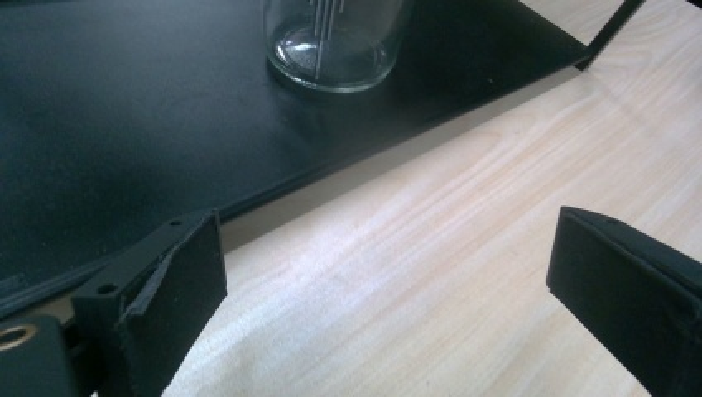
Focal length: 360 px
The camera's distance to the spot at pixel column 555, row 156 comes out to 22.9 centimeters.
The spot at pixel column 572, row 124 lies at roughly 25.3 centimeters from the camera.
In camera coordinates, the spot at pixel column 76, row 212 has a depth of 13.9 centimeters.
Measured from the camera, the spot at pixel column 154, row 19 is 21.5 centimeters away.
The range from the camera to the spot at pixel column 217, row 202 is 15.1 centimeters.
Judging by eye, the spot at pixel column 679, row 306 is 6.1 centimeters from the camera.
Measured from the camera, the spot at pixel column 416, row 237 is 17.6 centimeters away.
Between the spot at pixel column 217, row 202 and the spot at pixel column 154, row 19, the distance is 14.1 centimeters.
